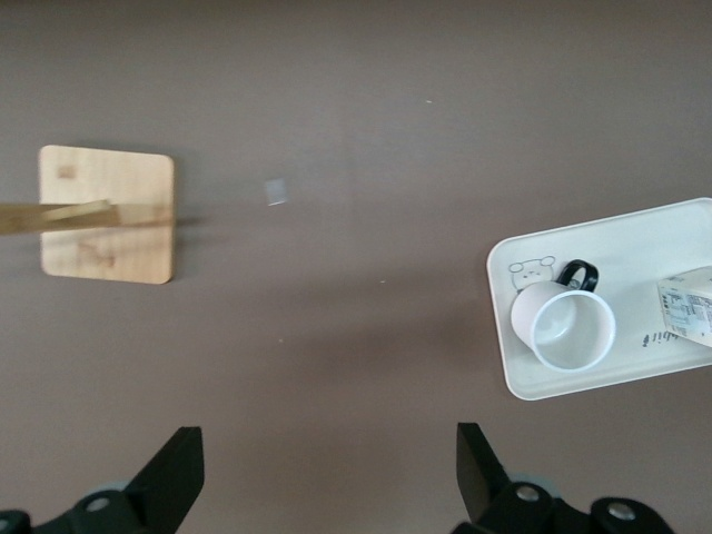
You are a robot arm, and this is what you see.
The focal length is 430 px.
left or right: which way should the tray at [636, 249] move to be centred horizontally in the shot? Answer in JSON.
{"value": "left"}
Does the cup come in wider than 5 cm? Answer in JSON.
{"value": true}
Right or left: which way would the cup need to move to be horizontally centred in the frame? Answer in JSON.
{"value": "left"}
